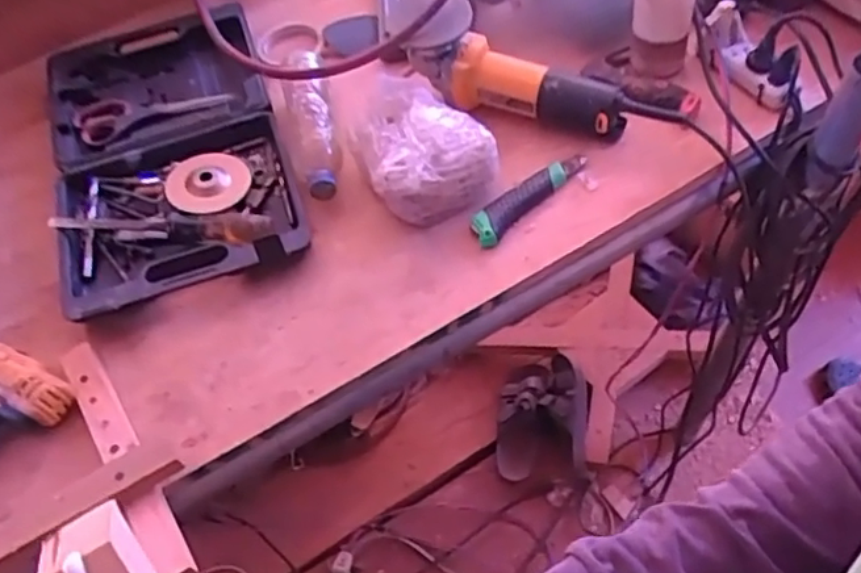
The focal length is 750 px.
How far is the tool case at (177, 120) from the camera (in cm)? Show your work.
Opposite edges: (116, 33), (191, 284)
Physical size ≈ 29.4 cm
Apparent size = √((191 − 116)² + (284 − 33)²) = 262 px
Distance = focal length × physical size / apparent size = 750 × 29.4 / 262 = 84.2 cm
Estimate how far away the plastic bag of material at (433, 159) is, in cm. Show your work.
Opposite edges: (366, 102), (488, 198)
Physical size ≈ 16.9 cm
Apparent size = √((488 − 366)² + (198 − 102)²) = 155 px
Distance = focal length × physical size / apparent size = 750 × 16.9 / 155 = 81.8 cm
